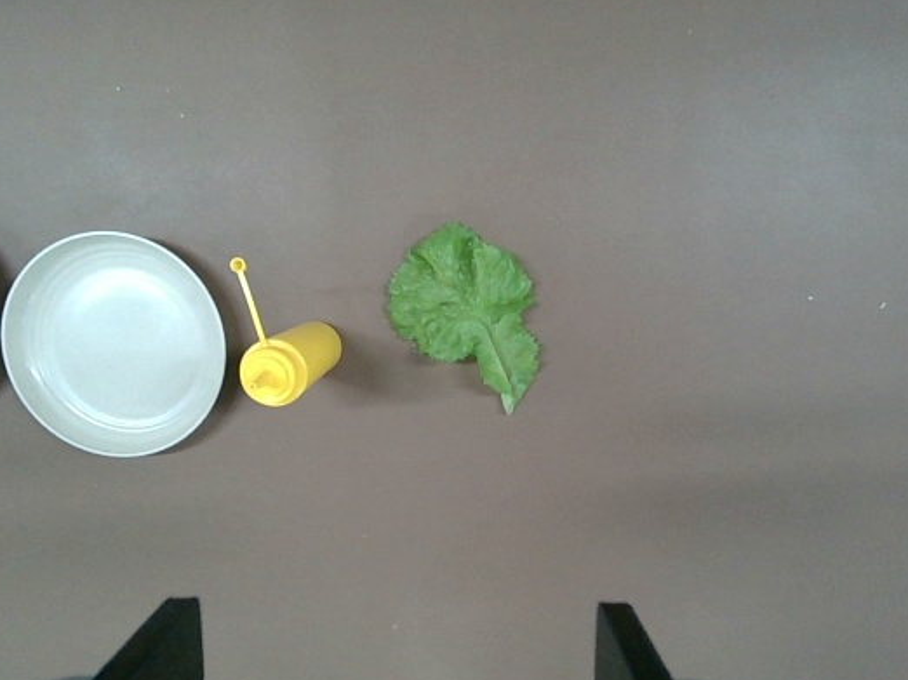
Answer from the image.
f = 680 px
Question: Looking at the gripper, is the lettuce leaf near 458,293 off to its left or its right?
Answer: right

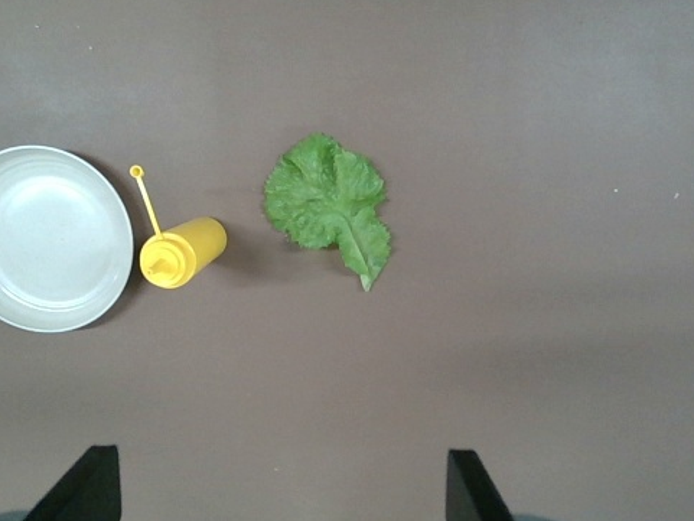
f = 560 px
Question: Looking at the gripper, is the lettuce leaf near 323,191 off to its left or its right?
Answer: right

